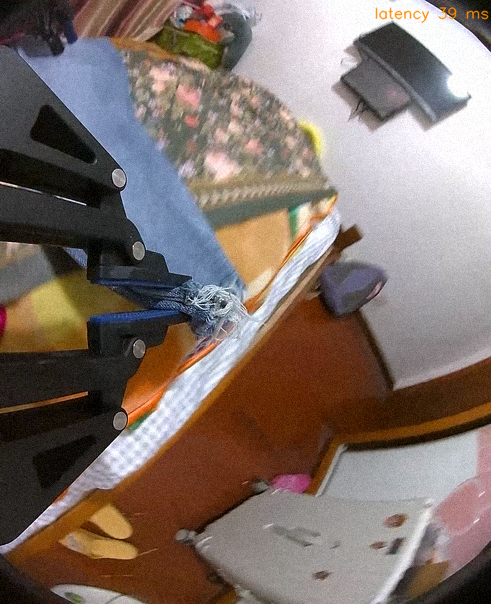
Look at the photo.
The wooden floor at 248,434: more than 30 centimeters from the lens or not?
Yes.

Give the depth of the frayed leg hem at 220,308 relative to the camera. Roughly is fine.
12 centimeters.

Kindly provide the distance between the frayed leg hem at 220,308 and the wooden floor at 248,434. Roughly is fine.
87 centimeters.

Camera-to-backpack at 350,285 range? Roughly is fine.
132 centimeters.

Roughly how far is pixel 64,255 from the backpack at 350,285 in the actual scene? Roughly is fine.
144 centimeters.

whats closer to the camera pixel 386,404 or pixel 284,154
Pixel 284,154.

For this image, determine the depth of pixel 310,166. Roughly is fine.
57 centimeters.

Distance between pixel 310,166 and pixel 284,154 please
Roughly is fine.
11 centimeters.

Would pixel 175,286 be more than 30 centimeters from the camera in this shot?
No.

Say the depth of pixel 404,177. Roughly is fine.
105 centimeters.

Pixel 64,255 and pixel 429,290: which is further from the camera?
Pixel 429,290.

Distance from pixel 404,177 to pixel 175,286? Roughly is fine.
160 centimeters.

